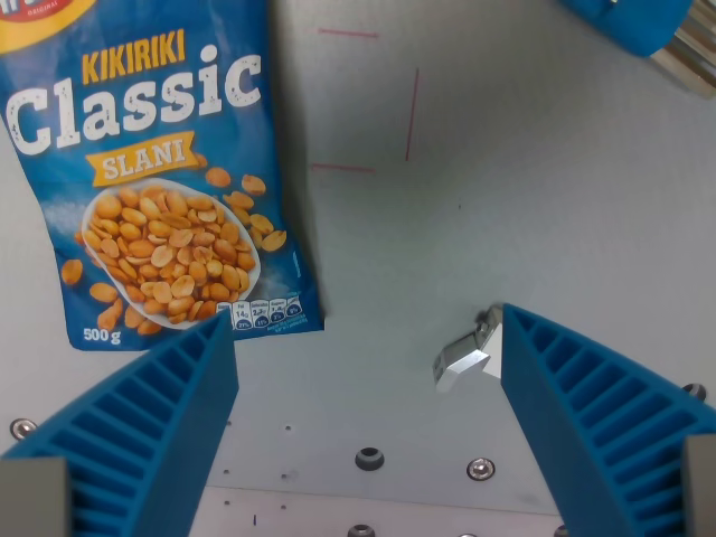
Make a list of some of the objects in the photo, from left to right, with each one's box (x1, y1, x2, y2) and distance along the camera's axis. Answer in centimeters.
1. blue peanut bag: [0, 0, 322, 350], 30.8 cm
2. small silver metal part: [10, 418, 37, 441], 41.7 cm
3. small silver metal part: [355, 447, 385, 472], 43.3 cm
4. small silver metal part: [433, 304, 502, 393], 37.5 cm
5. small silver metal part: [467, 458, 496, 481], 43.8 cm
6. small silver metal part: [682, 384, 707, 402], 41.4 cm

